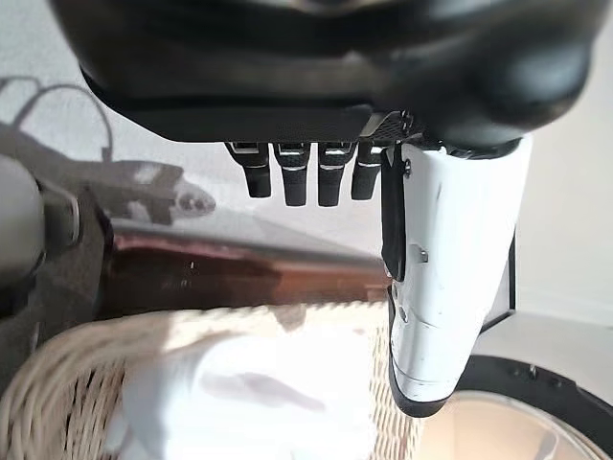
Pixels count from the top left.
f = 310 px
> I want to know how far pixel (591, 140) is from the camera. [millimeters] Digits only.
1165
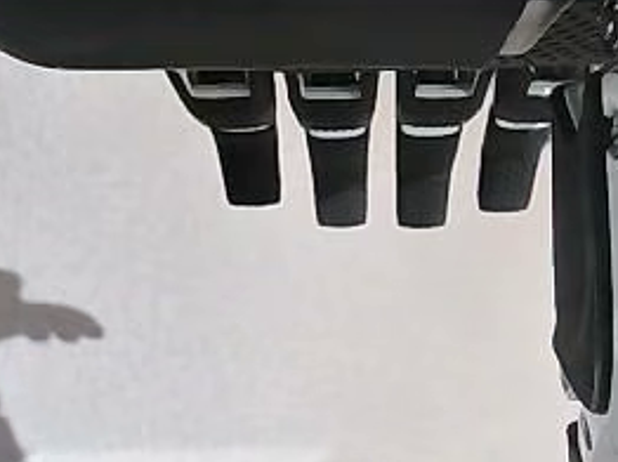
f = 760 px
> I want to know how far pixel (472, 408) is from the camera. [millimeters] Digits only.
862
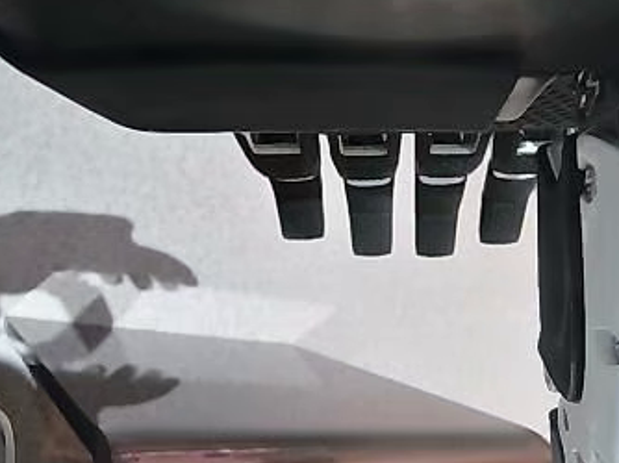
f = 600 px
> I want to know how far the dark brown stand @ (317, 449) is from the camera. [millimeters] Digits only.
279
